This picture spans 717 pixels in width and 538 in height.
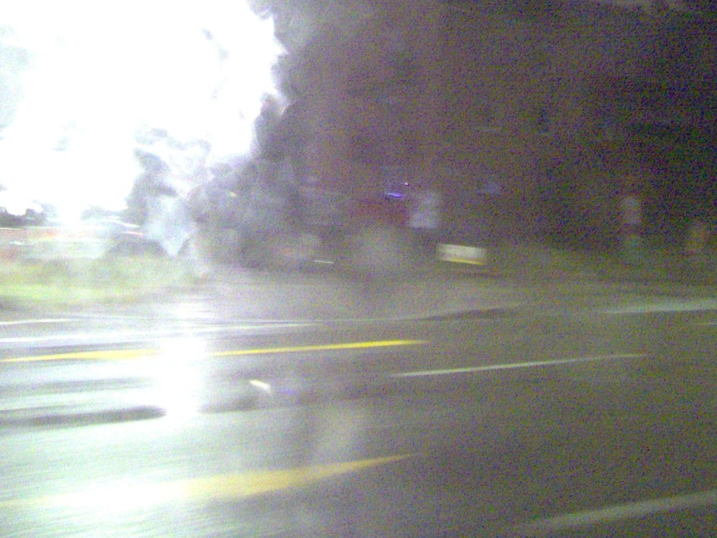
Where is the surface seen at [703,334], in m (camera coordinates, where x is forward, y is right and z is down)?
(9.97, 4.13, 0.74)

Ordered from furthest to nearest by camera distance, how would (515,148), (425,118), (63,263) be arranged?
(515,148)
(425,118)
(63,263)

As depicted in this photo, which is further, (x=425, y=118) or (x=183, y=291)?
(x=425, y=118)

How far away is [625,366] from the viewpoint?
800cm

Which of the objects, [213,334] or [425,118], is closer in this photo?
[213,334]

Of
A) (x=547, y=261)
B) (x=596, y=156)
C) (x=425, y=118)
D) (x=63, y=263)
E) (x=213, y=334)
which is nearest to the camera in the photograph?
(x=213, y=334)

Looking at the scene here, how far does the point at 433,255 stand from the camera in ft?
64.5

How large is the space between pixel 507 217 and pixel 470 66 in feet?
23.1

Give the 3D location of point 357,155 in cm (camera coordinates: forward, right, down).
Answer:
(3173, -12, -470)

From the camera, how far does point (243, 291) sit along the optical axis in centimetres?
1278

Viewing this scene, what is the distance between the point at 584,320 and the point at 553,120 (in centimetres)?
2496

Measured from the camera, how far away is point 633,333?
10.2 m

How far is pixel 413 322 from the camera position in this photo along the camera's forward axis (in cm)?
1052

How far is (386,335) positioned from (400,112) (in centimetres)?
2298

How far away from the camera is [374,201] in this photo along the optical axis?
3237 centimetres

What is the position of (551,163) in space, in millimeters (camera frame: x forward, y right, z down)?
(33840, 8268, -4498)

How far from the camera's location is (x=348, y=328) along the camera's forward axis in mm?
9553

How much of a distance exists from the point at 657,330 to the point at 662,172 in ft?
75.9

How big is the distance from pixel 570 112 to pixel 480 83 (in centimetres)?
583

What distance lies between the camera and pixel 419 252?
19.8 metres

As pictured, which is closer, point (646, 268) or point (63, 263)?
point (63, 263)

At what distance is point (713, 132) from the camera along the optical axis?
98.6ft

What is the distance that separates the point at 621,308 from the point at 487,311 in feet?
8.76
